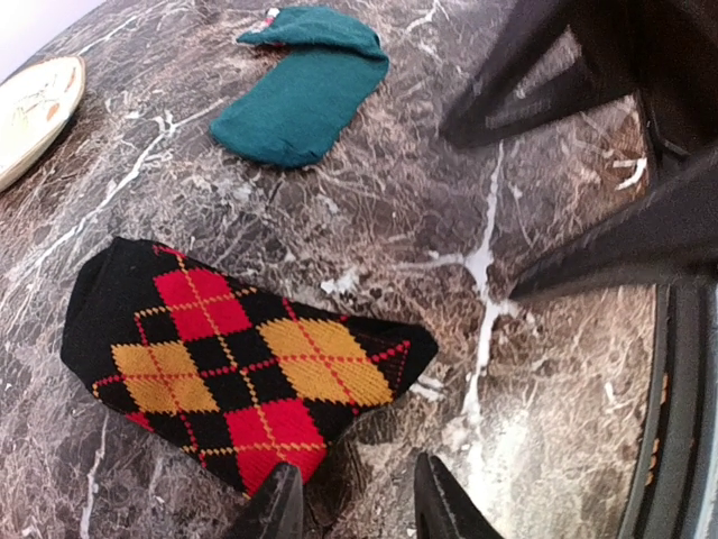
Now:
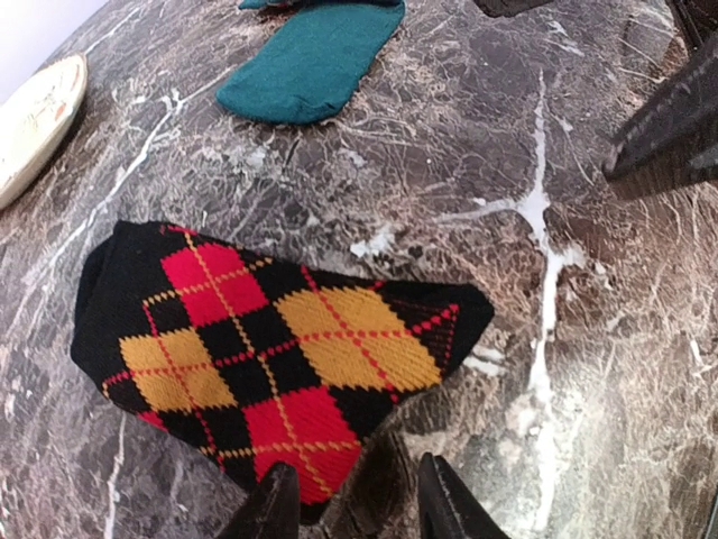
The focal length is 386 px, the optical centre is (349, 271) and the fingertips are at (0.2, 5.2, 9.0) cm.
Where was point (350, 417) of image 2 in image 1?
[319, 424]
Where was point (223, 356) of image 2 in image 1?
[208, 368]
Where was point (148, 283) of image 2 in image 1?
[140, 297]
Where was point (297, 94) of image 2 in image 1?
[284, 138]
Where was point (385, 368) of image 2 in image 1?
[349, 387]
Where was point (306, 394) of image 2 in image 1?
[284, 404]
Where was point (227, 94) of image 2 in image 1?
[221, 129]
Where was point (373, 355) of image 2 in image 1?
[340, 376]
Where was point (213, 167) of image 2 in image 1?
[202, 196]
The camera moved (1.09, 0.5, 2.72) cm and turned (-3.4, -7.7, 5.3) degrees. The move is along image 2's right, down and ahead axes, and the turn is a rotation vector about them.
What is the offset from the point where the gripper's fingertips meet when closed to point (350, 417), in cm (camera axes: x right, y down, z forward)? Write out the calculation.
Match in image 1: (319, 424)
Lens distortion: small
With the camera's turn undone = (319, 424) rotated by (3.4, 7.7, -5.3) degrees = (384, 398)
Shift in x = 384 - 350 = 34 px
Pixels from centre = 384 - 349 = 35 px
Depth = (focal length * move right - pixels from centre * move ahead) / shift = (386 * 1.09 - 35 * 2.72) / 34 = (420.74 - 95.2) / 34 = 325.54 / 34 = 9.6 cm
Right of the camera ~ 0.0 cm
Down from the camera ~ 3.8 cm
Offset = (right, down, depth) - fingertips = (0.0, 3.8, 9.6) - (0.2, 5.2, 9.0) = (-0.2, -1.4, 0.6) cm
Between the fingers? maybe
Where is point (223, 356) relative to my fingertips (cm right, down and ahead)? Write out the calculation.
Match in image 1: (208, 368)
Lens distortion: small
With the camera's turn undone = (208, 368) rotated by (3.4, 7.7, -5.3) degrees = (274, 350)
Shift in x = 274 - 223 = 51 px
Pixels from centre = 274 - 349 = -75 px
Depth = (focal length * move right - pixels from centre * move ahead) / shift = (386 * 1.09 - (-75) * 2.72) / 51 = (420.74 - (-204)) / 51 = 624.74 / 51 = 12.2 cm
Right of the camera ~ -4.2 cm
Down from the camera ~ 2.9 cm
Offset = (right, down, depth) - fingertips = (-4.2, 2.9, 12.2) - (0.2, 5.2, 9.0) = (-4.4, -2.3, 3.2) cm
Between the fingers? no
